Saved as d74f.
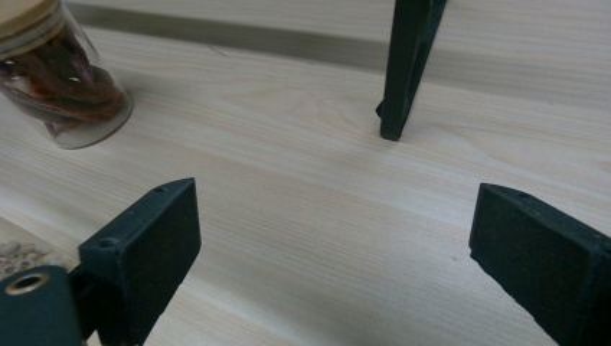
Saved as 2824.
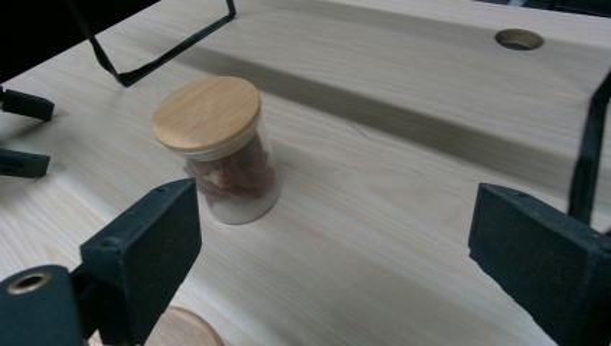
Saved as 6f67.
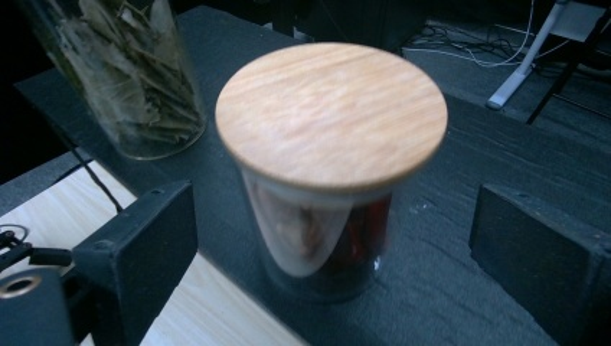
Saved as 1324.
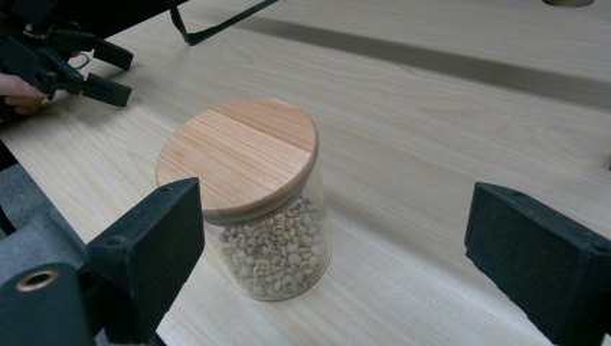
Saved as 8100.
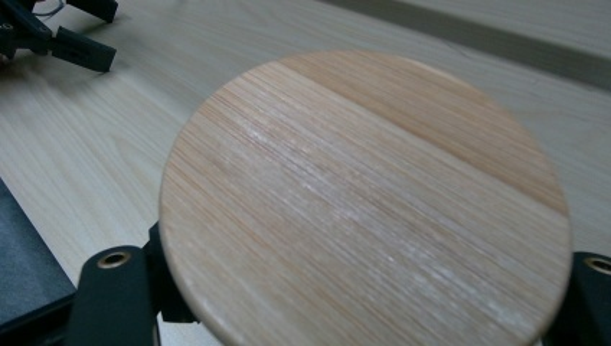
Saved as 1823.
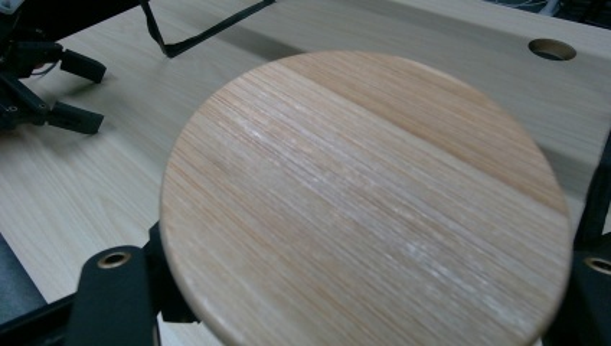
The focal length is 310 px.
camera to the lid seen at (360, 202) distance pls 6.9 cm.
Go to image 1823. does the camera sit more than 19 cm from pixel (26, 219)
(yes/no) Yes.
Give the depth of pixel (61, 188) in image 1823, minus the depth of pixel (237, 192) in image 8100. 20.3 cm.
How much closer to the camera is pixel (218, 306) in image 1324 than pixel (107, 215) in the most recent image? 8.3 cm.
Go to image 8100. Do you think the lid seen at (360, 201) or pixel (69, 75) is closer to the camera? The lid seen at (360, 201).
